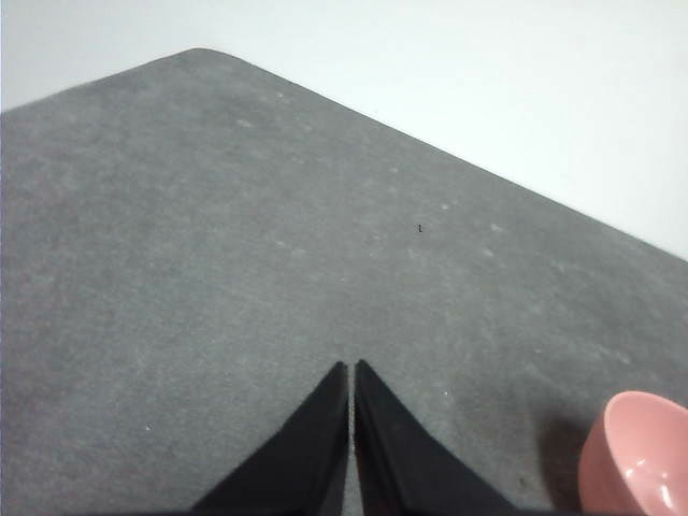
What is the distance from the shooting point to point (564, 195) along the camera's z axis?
2.391 feet

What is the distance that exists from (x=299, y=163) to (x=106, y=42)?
0.403 m

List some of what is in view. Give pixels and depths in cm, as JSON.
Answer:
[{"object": "bowl", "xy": [634, 457], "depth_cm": 29.2}]

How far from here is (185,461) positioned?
8.27 inches

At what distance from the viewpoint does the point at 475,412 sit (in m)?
0.304

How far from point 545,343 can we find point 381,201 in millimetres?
205

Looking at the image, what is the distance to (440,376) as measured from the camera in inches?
12.51

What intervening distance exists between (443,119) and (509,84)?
3.77 inches

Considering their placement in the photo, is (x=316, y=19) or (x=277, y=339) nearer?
(x=277, y=339)

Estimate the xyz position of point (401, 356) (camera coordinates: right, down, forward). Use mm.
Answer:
(32, 64, 318)

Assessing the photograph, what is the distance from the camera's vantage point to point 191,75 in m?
0.566

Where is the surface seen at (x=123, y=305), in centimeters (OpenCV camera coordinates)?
(-12.3, 2.5, 26.3)

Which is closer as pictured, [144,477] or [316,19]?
[144,477]

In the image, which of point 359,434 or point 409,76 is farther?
point 409,76

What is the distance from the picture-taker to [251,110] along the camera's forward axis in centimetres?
55.4

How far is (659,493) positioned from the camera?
28.7 cm

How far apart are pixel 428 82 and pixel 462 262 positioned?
32.4cm

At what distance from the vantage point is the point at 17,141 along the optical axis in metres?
0.341
